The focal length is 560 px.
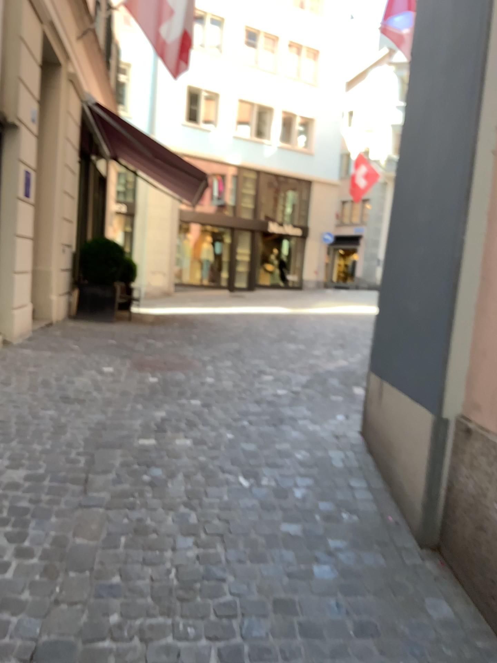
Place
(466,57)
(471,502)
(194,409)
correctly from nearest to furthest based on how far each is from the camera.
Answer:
(471,502)
(466,57)
(194,409)

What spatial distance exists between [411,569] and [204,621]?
0.92 m

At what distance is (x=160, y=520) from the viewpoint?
8.28ft

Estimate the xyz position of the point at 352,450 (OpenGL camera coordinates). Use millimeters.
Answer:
(614, -726, -3354)

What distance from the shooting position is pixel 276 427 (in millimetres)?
3672

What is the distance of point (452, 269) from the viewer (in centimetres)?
244

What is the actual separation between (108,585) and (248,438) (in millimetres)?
1516

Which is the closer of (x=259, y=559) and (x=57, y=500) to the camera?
(x=259, y=559)

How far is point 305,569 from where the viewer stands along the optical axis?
7.45ft

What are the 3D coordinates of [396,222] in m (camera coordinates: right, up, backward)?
(0.83, 0.61, -3.18)

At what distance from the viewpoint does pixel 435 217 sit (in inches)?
104

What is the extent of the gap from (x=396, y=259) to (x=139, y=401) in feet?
6.84

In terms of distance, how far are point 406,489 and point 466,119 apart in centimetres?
175

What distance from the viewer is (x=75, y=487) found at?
9.02ft

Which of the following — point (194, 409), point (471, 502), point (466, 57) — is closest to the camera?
point (471, 502)

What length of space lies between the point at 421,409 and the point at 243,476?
3.29ft

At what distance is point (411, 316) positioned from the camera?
2877 millimetres

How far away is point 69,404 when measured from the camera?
3.90m

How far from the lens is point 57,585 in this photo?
2.07 m

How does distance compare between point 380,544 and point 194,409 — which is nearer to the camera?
point 380,544

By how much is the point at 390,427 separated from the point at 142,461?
1375 millimetres

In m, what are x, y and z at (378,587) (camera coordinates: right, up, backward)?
(0.51, -1.02, -2.20)

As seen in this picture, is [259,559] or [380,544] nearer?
[259,559]
